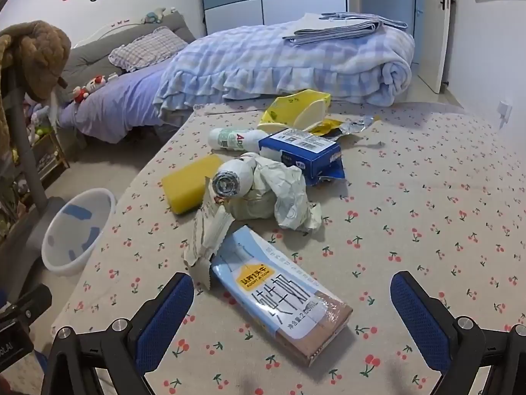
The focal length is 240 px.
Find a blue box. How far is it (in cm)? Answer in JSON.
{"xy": [316, 156], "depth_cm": 25.7}
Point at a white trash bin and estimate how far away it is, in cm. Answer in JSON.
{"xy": [91, 218], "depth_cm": 35.1}
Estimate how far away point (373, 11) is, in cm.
241.6
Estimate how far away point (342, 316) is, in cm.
14.2
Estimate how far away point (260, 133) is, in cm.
33.2
